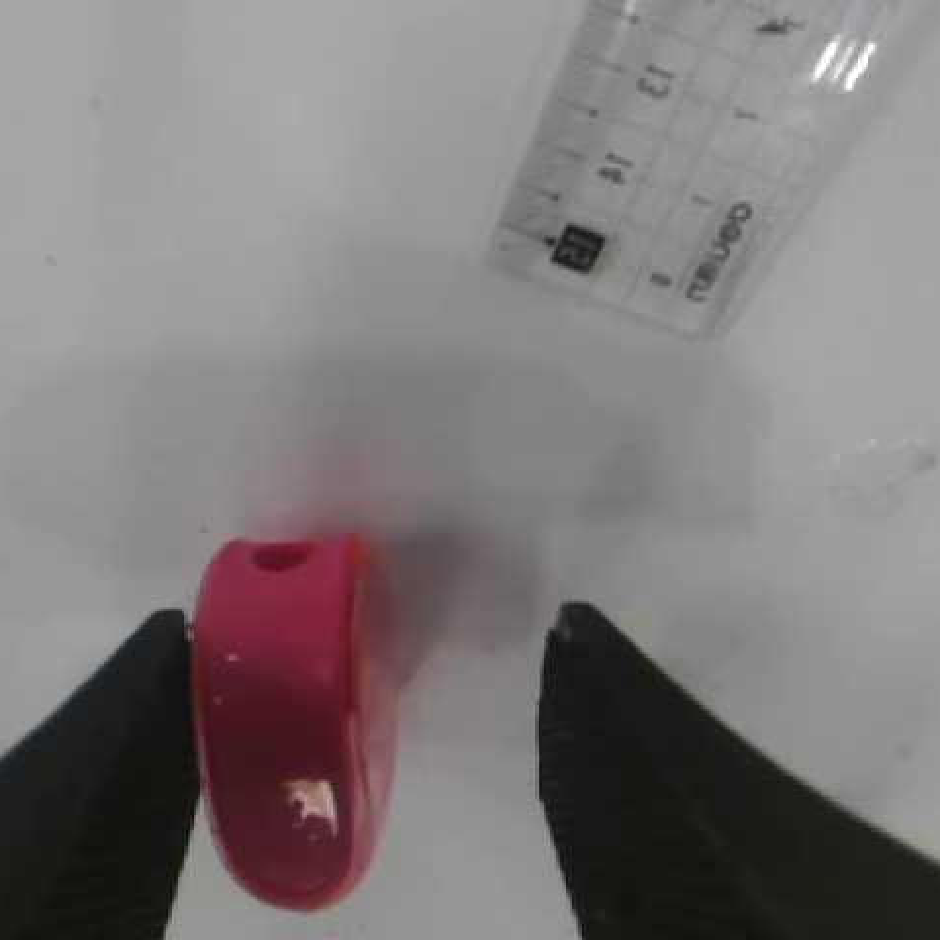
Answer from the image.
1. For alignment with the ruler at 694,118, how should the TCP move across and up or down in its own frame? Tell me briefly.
Move 3.8 centimetres to the right and 6.0 centimetres up.
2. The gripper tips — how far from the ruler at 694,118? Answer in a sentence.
The distance separating the ruler at 694,118 from the fingertips is 7.3 centimetres.
